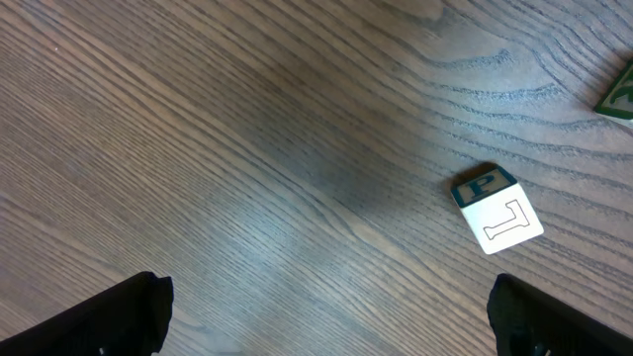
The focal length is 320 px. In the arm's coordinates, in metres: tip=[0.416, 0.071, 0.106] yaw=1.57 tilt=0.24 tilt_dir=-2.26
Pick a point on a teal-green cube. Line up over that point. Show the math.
Teal-green cube: at (617, 97)
Where the gripper would land: (349, 180)
Gap right in the picture ~ 0.123 m
Gap up in the picture ~ 0.054 m
Picture right, in the arm's axes = (cos(yaw), sin(yaw)) = (cos(1.57), sin(1.57)) = (0.001, 1.000)
Picture up, in the arm's axes = (-sin(yaw), cos(yaw)) = (-1.000, 0.001)
Move = gap right * picture right + gap up * picture up = 0.123 * (0.001, 1.000) + 0.054 * (-1.000, 0.001) = (-0.054, 0.123) m
New position = tip + move = (0.416, 0.071) + (-0.054, 0.123) = (0.362, 0.194) m
Distance to move = sqrt((-0.054)**2 + 0.123**2) = 0.134 m
Lined up before the move (within 0.02 m)? 0.134 >= 0.02, so no
